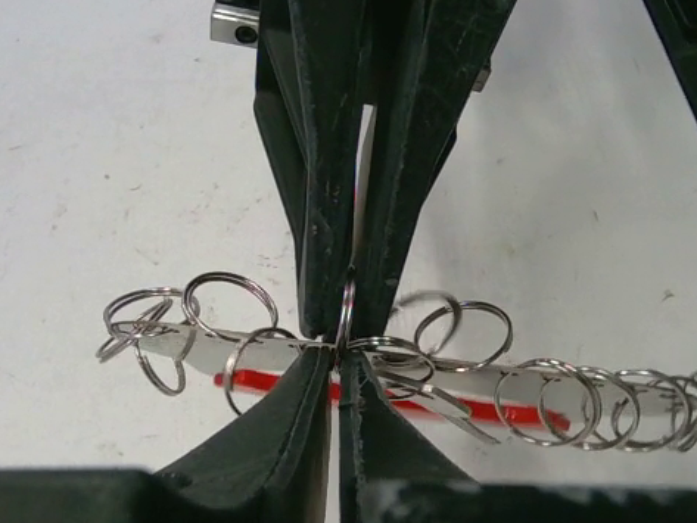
Check: point [680, 84] nearer than 15 centimetres to camera? -> no
I need to know: is point [627, 361] nearer the camera than point [92, 72] is? -> yes
Determine the additional camera distance of point [195, 25] over point [553, 274]. Use cm. No need to be exact. Write numbers in words. -> twenty centimetres
point [482, 108] or point [84, 190] nearer to camera -> point [482, 108]
How far would I have to move to get from point [553, 274] to point [195, 25] in a straight line? Use cm. No need to be exact. Write numbers in words. -> thirty-four centimetres
From point [680, 84], how far is point [627, 361]? Use cm. No need to be exact. Write numbers in words. -> sixteen centimetres
How far do you reckon point [92, 72] is from point [482, 108]? Use cm. No need to be exact. Write numbers in words. -> thirty-one centimetres
